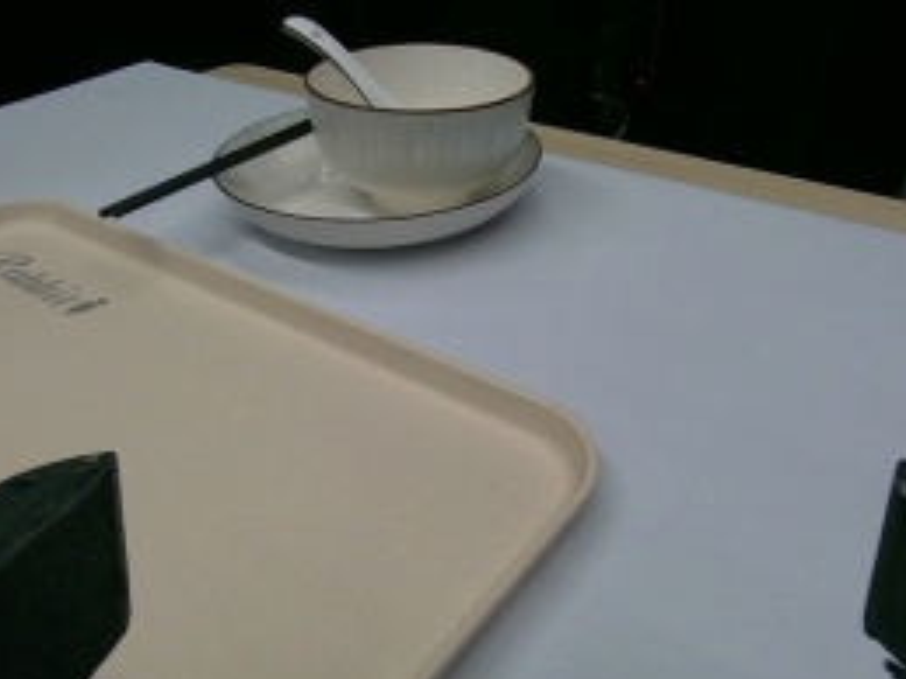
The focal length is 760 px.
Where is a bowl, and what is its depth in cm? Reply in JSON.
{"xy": [428, 148], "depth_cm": 35.5}
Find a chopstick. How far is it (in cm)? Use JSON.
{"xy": [117, 211], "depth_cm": 36.5}
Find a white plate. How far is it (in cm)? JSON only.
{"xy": [302, 187], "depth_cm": 42.7}
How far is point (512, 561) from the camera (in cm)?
23.0
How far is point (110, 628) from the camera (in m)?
0.084
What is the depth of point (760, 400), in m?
0.284
